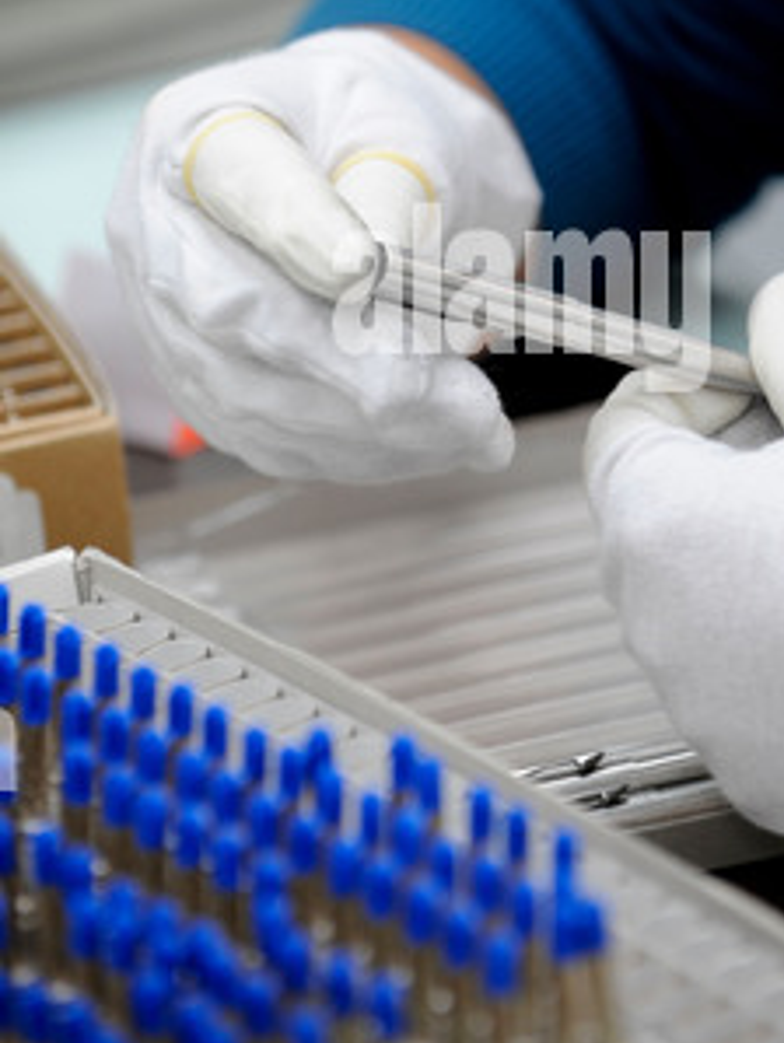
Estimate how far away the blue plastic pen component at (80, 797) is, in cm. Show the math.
Endpoints: (78, 742), (78, 840)
Physical span ~ 2.4 cm
Span in the image = 840 - 742 = 98 px
Focal length ~ 4510 px
Depth = focal length * physical span / span in the image = 4510 * 2.4 / 98 = 110.4 cm
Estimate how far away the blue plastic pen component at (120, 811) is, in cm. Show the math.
Endpoints: (122, 765), (114, 868)
Physical span ~ 2.4 cm
Span in the image = sqrt((122 - 114)**2 + (868 - 765)**2) = 103 px
Depth = focal length * physical span / span in the image = 4510 * 2.4 / 103 = 105.1 cm
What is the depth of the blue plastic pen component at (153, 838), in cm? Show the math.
Endpoints: (154, 786), (146, 886)
Physical span ~ 2.4 cm
Span in the image = sqrt((154 - 146)**2 + (886 - 786)**2) = 100 px
Depth = focal length * physical span / span in the image = 4510 * 2.4 / 100 = 108.2 cm
